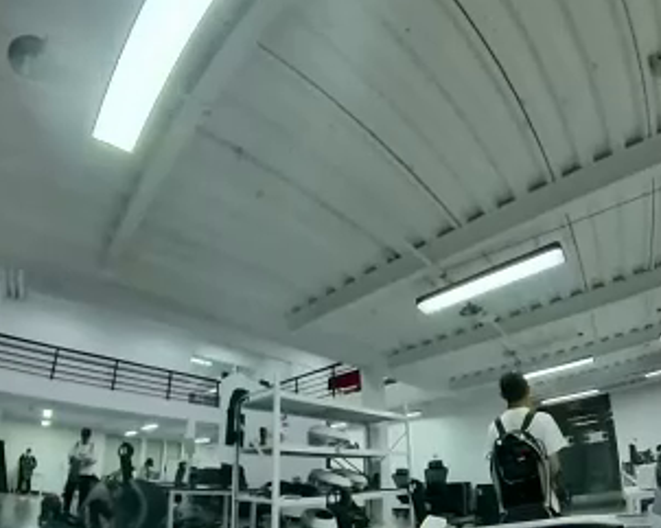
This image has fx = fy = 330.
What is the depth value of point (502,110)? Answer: I'd estimate 170.2 cm.
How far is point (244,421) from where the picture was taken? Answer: About 252.1 cm from the camera.
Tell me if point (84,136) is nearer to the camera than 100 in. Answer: Yep.
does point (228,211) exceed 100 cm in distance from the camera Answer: Yep.
